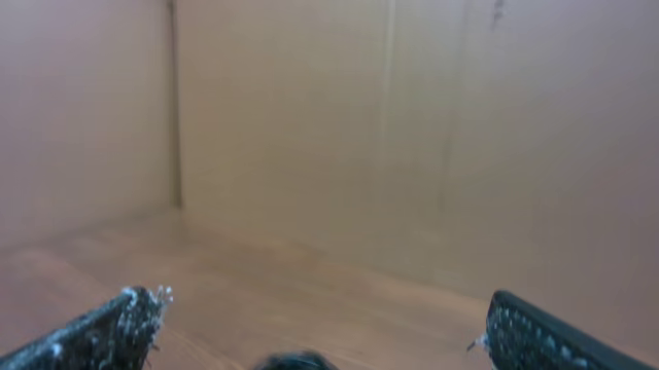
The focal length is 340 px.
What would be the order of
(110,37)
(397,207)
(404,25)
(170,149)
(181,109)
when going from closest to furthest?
1. (404,25)
2. (397,207)
3. (110,37)
4. (181,109)
5. (170,149)

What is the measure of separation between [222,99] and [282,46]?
0.811 feet

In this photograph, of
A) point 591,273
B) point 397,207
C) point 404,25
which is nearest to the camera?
point 591,273

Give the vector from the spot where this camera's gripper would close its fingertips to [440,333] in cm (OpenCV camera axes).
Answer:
(19.1, 21.7, 46.2)

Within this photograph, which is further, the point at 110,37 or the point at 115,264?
the point at 110,37

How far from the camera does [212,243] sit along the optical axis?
0.87m

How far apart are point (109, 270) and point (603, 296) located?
3.119 feet

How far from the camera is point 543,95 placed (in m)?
0.54

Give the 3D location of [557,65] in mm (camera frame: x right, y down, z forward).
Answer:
(365, -187, 522)

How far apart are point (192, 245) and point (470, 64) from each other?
29.91 inches

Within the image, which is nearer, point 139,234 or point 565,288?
point 565,288

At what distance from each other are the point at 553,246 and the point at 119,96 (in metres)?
1.11

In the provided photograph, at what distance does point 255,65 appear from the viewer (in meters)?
0.85

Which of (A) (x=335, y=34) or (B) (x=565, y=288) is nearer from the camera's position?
(B) (x=565, y=288)

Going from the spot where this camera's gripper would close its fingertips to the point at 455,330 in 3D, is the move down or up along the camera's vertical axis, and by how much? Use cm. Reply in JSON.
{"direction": "down", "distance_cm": 21.5}

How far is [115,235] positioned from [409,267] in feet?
2.54

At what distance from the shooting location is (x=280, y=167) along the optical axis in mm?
862

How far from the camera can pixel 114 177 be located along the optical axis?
0.97m

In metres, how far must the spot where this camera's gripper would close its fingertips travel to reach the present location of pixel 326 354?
0.47

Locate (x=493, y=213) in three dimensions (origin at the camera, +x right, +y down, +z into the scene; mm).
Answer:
(308, 55, 613)

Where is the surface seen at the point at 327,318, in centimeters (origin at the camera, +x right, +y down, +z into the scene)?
(0.2, 23.8, 58.8)

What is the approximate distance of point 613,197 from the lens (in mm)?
516

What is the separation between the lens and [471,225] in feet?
2.09

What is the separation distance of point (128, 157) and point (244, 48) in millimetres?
490

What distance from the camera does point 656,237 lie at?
0.50 meters

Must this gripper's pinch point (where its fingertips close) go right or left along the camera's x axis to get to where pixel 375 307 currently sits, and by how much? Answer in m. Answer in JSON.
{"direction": "right", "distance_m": 0.091}

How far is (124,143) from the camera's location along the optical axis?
3.212 feet
